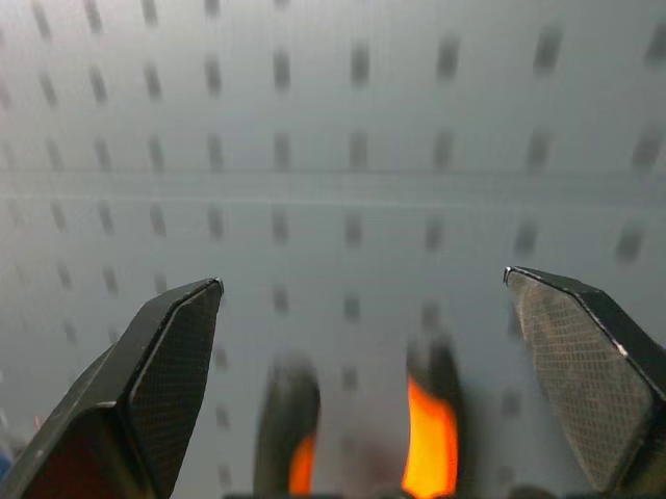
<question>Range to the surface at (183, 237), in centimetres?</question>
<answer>15.6 cm</answer>
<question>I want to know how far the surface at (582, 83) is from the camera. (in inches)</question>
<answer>4.4 in</answer>
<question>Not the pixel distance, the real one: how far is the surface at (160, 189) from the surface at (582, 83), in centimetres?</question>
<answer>14.1 cm</answer>
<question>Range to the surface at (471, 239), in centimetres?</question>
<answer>13.1 cm</answer>
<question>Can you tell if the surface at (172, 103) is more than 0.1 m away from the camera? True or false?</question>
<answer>True</answer>
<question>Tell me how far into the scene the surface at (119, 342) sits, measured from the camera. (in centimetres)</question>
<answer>7.1 cm</answer>
